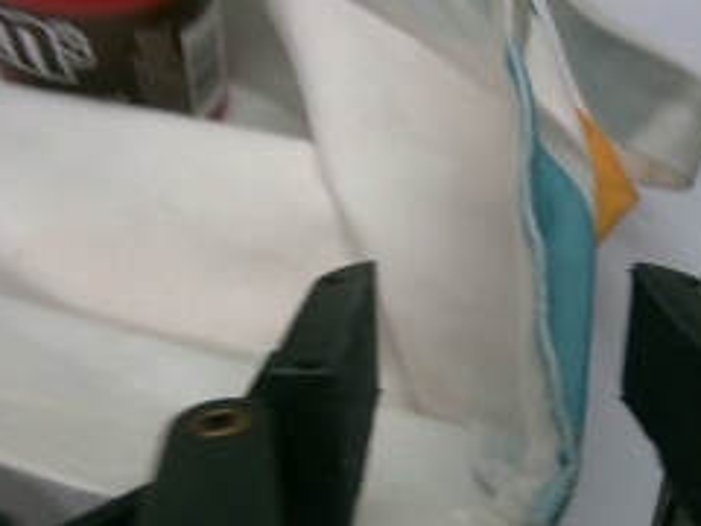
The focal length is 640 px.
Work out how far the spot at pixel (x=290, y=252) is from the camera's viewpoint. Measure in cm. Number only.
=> 14.9
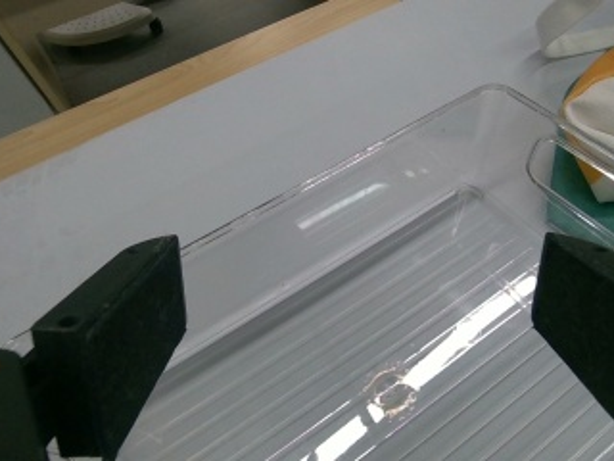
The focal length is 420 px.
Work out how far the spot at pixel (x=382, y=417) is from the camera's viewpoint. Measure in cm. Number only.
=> 19.6
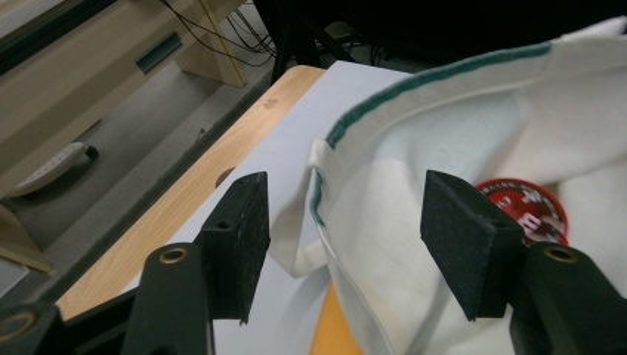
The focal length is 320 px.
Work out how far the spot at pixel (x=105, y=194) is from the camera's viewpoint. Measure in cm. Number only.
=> 144.5
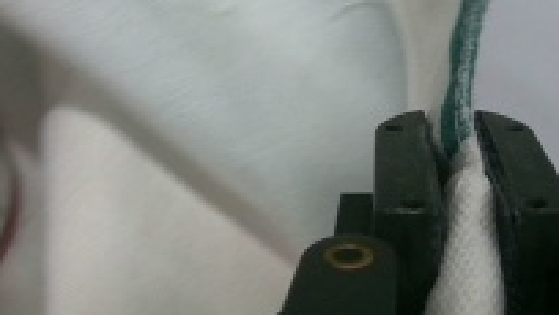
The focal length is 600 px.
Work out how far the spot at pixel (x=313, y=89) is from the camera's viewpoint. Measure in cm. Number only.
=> 16.9
